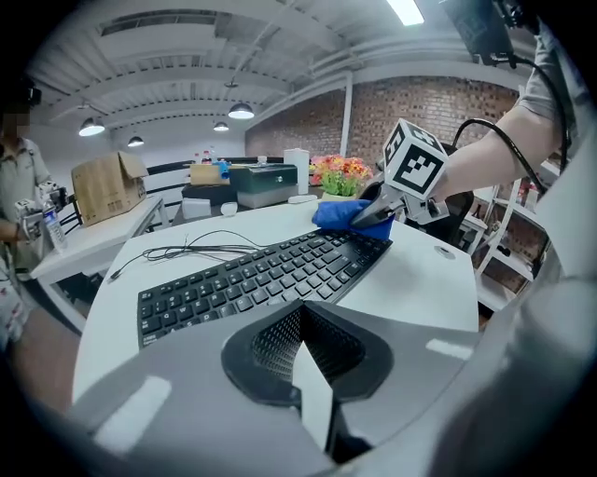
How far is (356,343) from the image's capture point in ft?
0.169

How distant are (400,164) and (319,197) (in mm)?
552

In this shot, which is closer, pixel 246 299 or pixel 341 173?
pixel 246 299

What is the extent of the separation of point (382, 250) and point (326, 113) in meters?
2.963

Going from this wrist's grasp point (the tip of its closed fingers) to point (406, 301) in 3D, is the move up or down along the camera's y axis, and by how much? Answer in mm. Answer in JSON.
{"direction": "down", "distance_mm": 43}

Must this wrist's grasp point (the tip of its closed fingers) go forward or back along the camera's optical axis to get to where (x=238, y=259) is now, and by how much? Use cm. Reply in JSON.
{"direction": "forward", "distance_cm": 8.1}

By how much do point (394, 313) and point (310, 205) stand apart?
44.6 cm

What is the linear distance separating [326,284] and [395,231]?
12.96 inches

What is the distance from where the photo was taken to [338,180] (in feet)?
1.167

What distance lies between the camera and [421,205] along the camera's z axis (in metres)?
0.160

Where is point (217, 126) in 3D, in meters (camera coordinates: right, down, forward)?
(-2.707, -3.595, 3.523)

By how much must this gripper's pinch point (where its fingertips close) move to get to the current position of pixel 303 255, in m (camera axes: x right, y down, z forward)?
(-0.003, -0.023, 0.102)

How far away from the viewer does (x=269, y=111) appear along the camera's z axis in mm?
3294

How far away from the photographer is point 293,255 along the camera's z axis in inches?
8.32

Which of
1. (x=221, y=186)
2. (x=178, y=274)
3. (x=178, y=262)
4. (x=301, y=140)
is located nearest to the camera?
(x=178, y=274)

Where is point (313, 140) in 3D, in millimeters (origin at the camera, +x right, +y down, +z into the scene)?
(269, -1927, 2511)

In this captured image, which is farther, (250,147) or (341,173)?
(250,147)

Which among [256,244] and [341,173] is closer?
[256,244]

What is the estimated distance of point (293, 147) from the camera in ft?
9.952

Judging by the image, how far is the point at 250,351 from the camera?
4.4 centimetres

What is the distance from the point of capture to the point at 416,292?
0.180m

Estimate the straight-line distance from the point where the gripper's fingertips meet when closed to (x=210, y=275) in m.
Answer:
0.131

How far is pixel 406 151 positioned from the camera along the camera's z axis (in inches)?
4.83

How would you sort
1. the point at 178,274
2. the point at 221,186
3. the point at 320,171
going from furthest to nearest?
the point at 221,186 → the point at 320,171 → the point at 178,274

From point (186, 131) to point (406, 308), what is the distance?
5.890 meters

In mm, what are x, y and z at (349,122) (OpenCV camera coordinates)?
(760, -1767, 1778)

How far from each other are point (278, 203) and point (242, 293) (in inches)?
17.36
